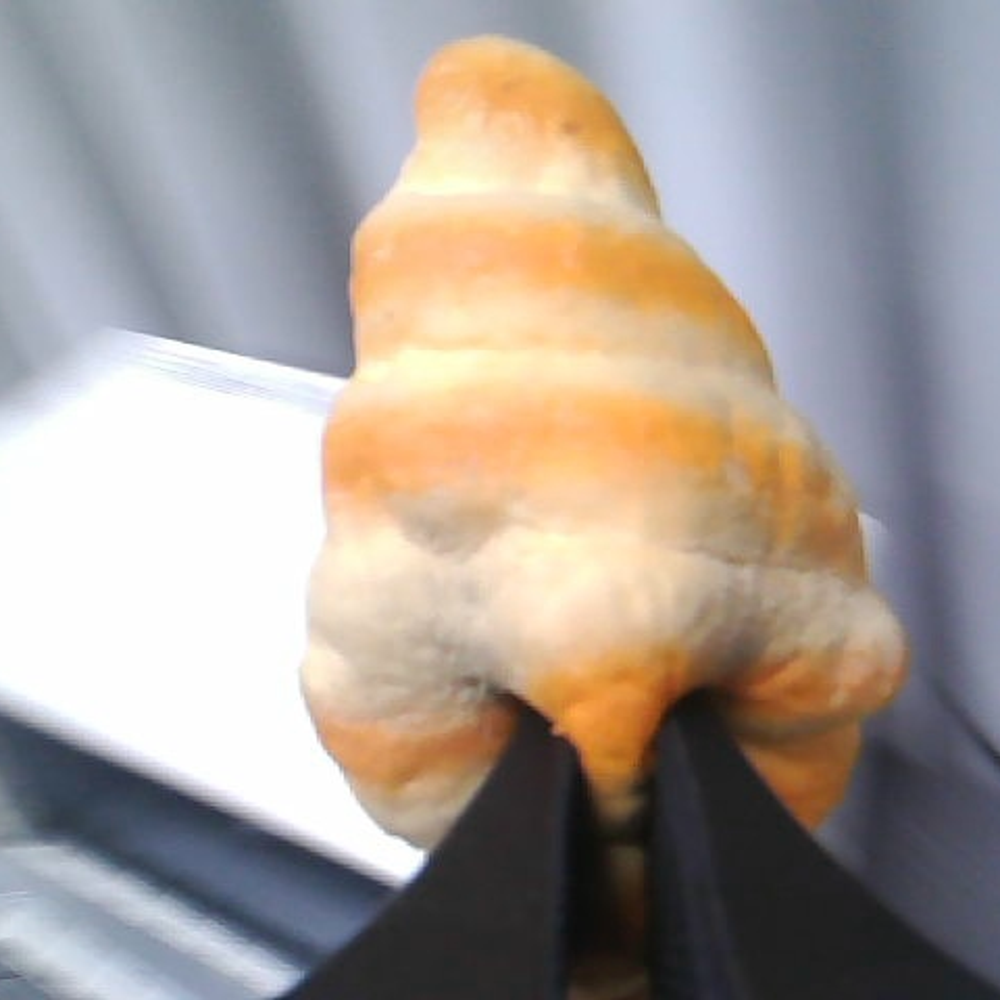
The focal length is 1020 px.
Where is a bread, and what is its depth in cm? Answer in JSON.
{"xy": [571, 461], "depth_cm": 9.8}
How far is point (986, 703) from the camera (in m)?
0.546
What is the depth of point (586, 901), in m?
0.095
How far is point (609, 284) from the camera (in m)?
0.108
